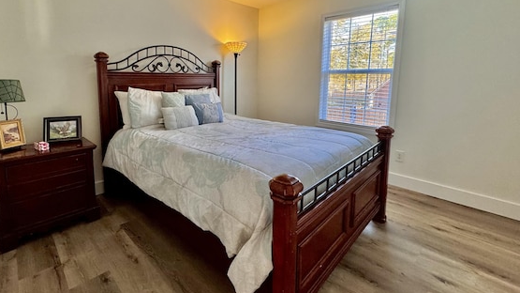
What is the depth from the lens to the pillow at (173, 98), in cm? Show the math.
Opposite edges: (161, 99), (185, 99)
Real size across the line of sight ~ 26.3 cm
Size in pixels = 185 - 161 = 24 px
Focal length ~ 250 px
Depth = focal length * real size / size in pixels = 250 * 26.3 / 24 = 274.0 cm
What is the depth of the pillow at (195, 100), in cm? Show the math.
Opposite edges: (184, 100), (210, 97)
Real size across the line of sight ~ 30.4 cm
Size in pixels = sqrt((210 - 184)**2 + (100 - 97)**2) = 26 px
Depth = focal length * real size / size in pixels = 250 * 30.4 / 26 = 292.3 cm
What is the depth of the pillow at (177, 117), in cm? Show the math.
Opposite edges: (162, 117), (197, 117)
Real size across the line of sight ~ 35.3 cm
Size in pixels = 197 - 162 = 35 px
Depth = focal length * real size / size in pixels = 250 * 35.3 / 35 = 252.1 cm
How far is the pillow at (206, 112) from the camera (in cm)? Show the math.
Opposite edges: (195, 114), (222, 111)
Real size across the line of sight ~ 31.0 cm
Size in pixels = sqrt((222 - 195)**2 + (114 - 111)**2) = 27 px
Depth = focal length * real size / size in pixels = 250 * 31.0 / 27 = 287.0 cm
